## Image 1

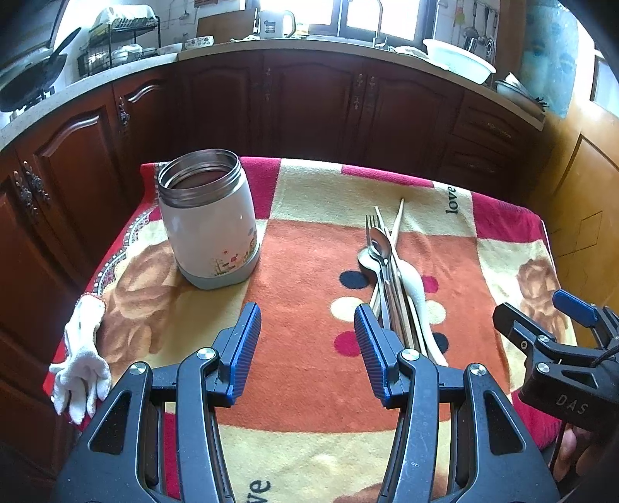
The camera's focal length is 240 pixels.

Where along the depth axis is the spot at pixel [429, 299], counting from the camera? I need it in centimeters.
about 26.4 centimeters
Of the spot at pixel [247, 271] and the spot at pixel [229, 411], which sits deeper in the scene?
the spot at pixel [247, 271]
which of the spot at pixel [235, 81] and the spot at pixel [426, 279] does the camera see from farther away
the spot at pixel [235, 81]
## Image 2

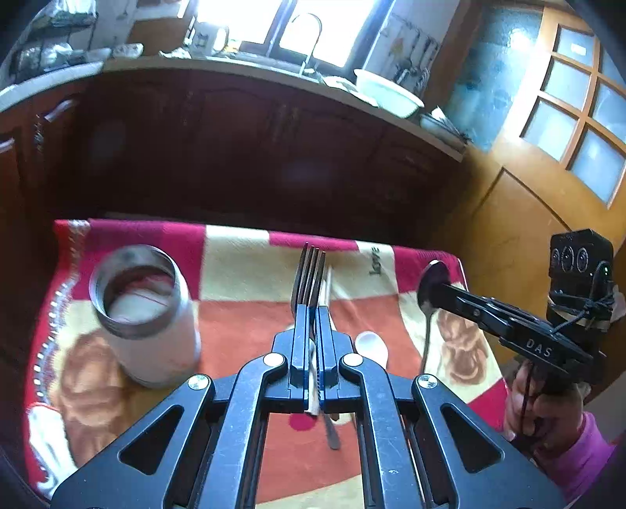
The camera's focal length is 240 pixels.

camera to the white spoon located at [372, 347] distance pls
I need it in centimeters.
about 33.7 centimeters
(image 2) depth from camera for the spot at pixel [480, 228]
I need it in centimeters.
about 93.9 centimeters
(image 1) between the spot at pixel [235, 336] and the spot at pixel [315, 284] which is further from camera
the spot at pixel [315, 284]
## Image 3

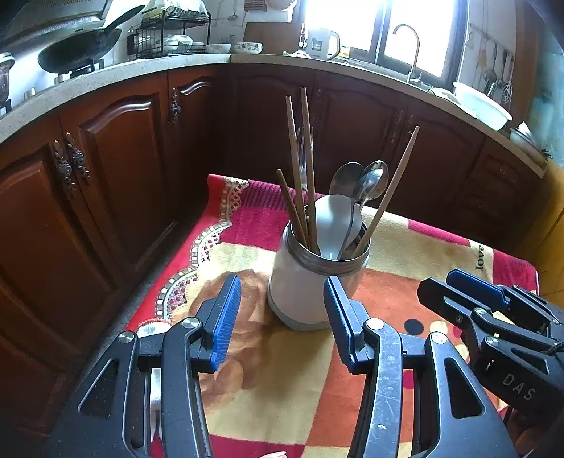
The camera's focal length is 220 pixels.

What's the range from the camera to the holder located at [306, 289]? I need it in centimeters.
about 20.3 centimeters
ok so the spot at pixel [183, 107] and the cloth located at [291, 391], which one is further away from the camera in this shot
the spot at pixel [183, 107]
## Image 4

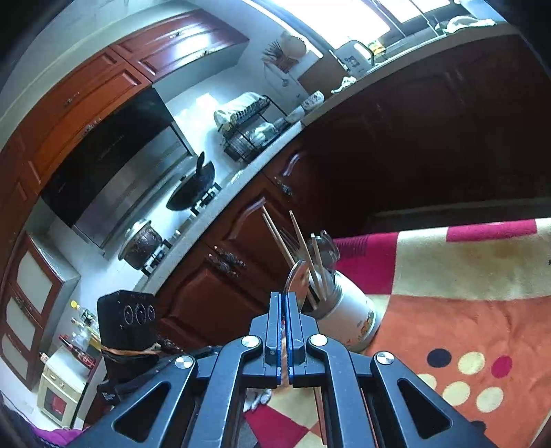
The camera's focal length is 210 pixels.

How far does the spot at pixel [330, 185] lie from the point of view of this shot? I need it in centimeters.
about 110.2 centimeters
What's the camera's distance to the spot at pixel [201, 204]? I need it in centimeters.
about 104.8 centimeters
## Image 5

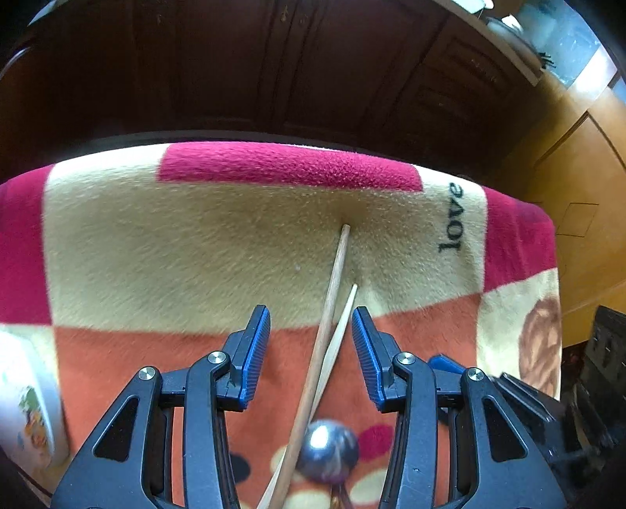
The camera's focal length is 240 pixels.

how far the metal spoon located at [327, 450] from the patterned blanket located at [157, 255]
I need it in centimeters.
about 14.9 centimeters
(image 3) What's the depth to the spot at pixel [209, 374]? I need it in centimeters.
about 19.9 centimeters
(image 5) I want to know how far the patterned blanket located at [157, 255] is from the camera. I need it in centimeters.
about 11.0 centimeters
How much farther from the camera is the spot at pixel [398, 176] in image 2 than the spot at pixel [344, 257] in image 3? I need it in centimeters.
83.5 centimeters
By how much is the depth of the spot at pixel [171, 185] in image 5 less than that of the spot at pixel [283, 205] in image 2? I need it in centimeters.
97.2 centimeters
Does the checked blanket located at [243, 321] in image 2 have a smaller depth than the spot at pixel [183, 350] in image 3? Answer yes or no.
no
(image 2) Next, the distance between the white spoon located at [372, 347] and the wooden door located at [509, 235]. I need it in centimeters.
about 93.5 centimeters
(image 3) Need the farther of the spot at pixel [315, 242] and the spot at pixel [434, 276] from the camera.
the spot at pixel [434, 276]
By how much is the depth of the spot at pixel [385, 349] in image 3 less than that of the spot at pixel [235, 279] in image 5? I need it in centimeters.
6.3 centimeters
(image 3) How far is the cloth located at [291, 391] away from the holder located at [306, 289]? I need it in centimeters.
about 12.0 centimeters
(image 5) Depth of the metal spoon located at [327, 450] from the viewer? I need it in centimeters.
about 11.0 centimeters
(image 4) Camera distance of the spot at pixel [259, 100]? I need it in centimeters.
about 124.6 centimeters
